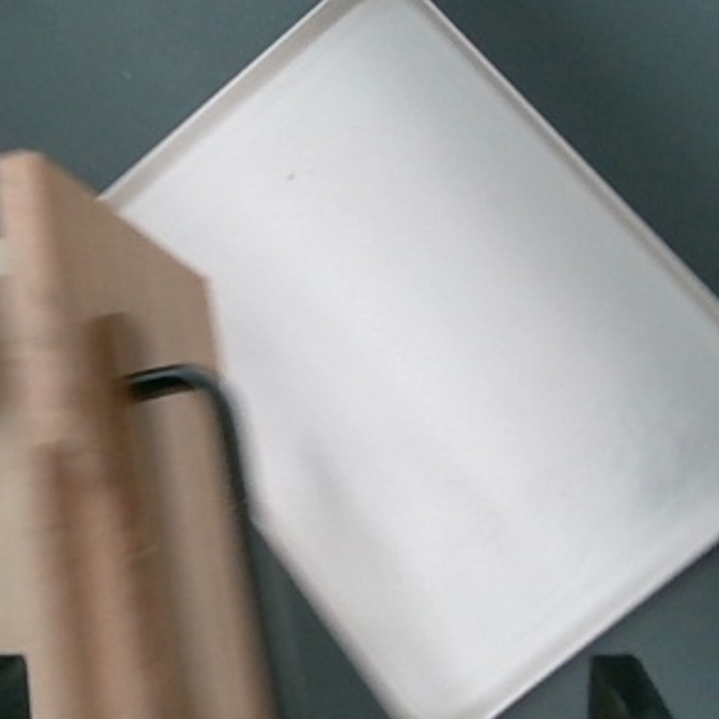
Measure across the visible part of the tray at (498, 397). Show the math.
Real span ≈ 39.3 cm
Opposite edges: (225, 88), (638, 605)
Apparent span = √((638 − 225)² + (605 − 88)²) = 662 px
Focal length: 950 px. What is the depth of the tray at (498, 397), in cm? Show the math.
Distance from the camera = focal length × real span ÷ apparent span = 950 × 39.3 ÷ 662 = 56.4 cm
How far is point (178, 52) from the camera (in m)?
0.614
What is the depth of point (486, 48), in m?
0.568
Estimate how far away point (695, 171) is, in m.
0.530
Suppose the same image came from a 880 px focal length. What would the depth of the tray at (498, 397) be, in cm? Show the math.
Distance from the camera = focal length × real span ÷ apparent span = 880 × 39.3 ÷ 662 = 52.2 cm
